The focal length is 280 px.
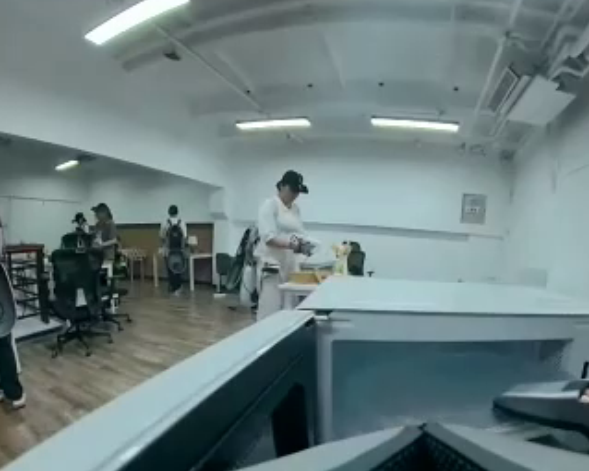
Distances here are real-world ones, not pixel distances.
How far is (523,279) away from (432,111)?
3.108 meters

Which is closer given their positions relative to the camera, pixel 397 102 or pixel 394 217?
pixel 397 102

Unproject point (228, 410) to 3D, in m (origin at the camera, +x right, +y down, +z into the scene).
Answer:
(-0.037, 0.080, 0.124)

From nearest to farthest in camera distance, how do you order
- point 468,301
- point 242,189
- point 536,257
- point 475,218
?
1. point 468,301
2. point 536,257
3. point 475,218
4. point 242,189

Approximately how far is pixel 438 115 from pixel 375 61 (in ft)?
4.433

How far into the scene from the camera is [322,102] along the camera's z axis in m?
4.688

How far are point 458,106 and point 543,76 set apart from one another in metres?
1.884

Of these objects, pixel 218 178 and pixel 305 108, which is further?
pixel 218 178

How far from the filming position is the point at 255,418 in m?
0.144

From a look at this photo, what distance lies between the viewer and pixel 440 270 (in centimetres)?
497.4

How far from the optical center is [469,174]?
4789 mm

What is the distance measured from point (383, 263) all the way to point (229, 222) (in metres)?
3.423

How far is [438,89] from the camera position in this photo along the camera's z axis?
12.422ft

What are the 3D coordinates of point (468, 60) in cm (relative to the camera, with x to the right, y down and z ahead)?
(196.1, -240.8, 295.4)

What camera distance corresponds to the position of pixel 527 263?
3.263 metres

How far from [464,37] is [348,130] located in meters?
2.838

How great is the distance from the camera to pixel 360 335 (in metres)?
0.252

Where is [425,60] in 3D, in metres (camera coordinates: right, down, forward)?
(1.499, -2.422, 3.262)

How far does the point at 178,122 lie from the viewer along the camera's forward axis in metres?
5.379

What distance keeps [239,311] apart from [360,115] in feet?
12.966

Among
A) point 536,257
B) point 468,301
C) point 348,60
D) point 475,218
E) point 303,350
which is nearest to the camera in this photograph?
point 303,350

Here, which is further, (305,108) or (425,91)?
(305,108)

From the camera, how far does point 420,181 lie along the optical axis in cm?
514.1
